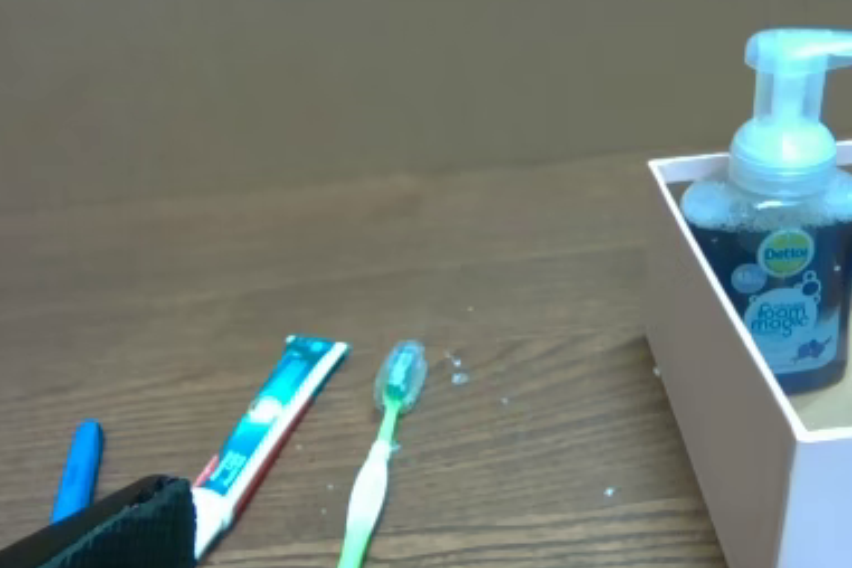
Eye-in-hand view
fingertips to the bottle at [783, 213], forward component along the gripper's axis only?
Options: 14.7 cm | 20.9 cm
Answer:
20.9 cm
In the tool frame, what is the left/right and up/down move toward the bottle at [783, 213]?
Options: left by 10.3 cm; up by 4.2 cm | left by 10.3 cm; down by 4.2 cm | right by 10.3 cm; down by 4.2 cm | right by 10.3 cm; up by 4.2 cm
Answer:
right by 10.3 cm; down by 4.2 cm
